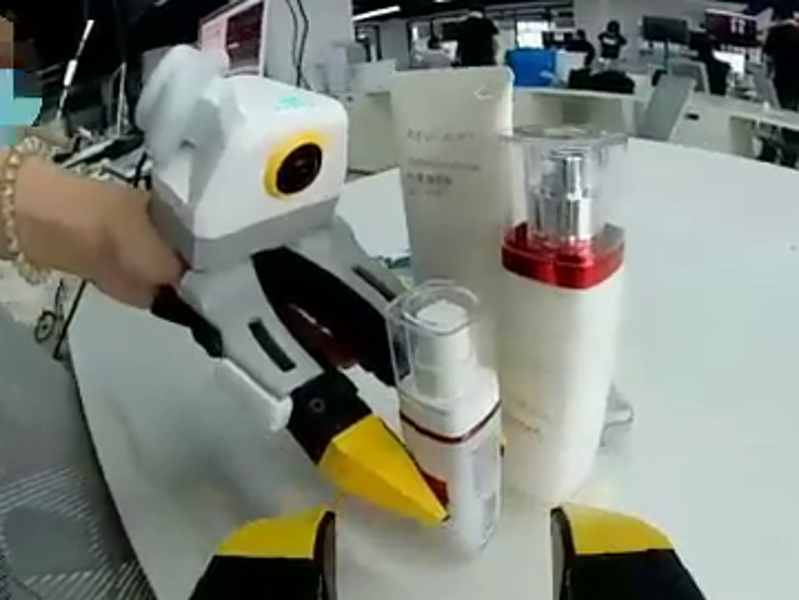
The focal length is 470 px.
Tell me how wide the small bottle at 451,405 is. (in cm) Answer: 3.4 cm
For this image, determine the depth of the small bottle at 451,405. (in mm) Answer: 142 mm
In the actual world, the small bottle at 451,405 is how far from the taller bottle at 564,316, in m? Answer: 0.048 m
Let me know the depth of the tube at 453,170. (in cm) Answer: 17.7 cm
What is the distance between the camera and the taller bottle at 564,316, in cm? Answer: 15.3 cm
